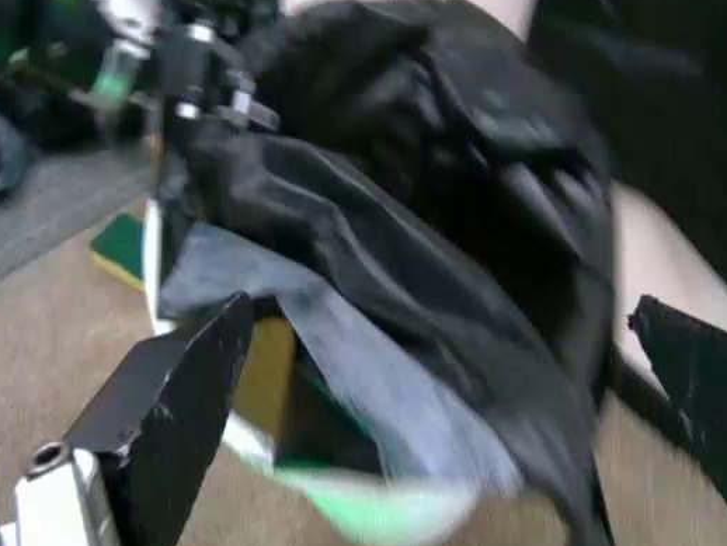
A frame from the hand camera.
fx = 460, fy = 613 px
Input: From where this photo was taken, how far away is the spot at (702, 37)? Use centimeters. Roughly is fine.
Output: 37 centimeters.
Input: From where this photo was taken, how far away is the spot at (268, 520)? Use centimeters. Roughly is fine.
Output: 49 centimeters.
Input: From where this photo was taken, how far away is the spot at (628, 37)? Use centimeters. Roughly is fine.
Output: 40 centimeters.
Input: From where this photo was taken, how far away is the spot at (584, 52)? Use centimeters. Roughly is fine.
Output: 43 centimeters.
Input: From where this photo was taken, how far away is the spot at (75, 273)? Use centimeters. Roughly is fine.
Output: 64 centimeters.
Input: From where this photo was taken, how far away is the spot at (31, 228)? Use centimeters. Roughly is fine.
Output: 67 centimeters.
